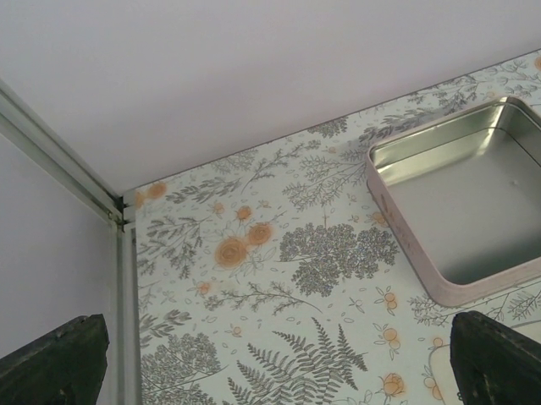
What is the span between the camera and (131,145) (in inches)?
19.30

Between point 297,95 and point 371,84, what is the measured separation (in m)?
0.104

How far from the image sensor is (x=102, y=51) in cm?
38.3

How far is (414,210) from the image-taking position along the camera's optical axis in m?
0.420

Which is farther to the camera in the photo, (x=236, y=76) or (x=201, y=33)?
(x=236, y=76)

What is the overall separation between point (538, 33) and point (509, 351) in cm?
58.9

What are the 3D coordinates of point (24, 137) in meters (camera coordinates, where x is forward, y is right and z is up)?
(0.414, -0.281, 0.074)

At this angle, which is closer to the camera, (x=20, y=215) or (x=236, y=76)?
(x=20, y=215)

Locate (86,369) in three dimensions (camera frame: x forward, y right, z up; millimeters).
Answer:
(86, -43, -40)

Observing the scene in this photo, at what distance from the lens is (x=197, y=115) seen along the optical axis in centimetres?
47.7

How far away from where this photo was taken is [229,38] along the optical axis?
404mm

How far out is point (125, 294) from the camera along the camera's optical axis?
47.1 cm

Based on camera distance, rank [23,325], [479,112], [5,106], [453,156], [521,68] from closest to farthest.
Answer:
[23,325] < [5,106] < [479,112] < [453,156] < [521,68]

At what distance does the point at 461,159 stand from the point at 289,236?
9.00 inches

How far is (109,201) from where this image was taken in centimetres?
53.9

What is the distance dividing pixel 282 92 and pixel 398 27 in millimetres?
159

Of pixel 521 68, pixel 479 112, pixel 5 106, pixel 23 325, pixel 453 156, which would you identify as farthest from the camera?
pixel 521 68

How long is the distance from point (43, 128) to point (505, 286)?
52.6 cm

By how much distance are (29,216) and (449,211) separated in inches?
18.34

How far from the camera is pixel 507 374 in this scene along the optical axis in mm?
71

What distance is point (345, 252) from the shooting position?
16.10 inches

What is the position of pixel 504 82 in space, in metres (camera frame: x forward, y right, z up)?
(0.488, 0.314, 0.161)
